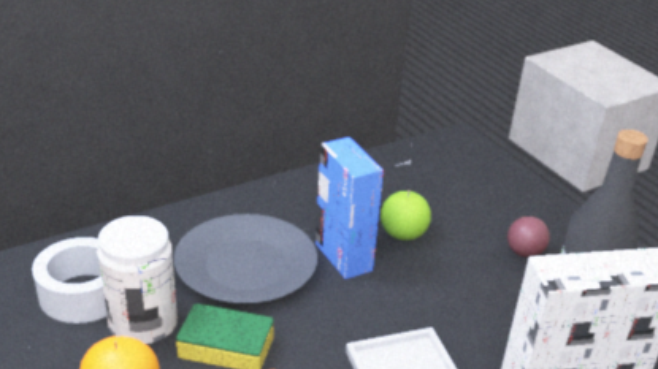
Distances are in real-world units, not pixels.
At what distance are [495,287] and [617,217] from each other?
266 millimetres

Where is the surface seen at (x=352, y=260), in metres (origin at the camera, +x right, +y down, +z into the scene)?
(0.031, 0.099, 1.138)

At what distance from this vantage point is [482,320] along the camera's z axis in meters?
1.09

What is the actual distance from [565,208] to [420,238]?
0.24 metres

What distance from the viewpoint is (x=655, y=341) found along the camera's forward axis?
906 millimetres

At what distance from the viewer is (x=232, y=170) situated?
5.153 feet

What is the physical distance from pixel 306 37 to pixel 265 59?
0.270 feet

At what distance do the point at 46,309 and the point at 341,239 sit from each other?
14.71 inches

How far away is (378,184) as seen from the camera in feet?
3.57

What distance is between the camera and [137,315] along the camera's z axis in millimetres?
999

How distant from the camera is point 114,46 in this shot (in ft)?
4.38

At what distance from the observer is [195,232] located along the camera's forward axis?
119.2cm

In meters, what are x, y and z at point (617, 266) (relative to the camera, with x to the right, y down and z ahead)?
(0.293, 0.083, 0.876)

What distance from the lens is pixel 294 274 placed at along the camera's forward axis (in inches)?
44.73
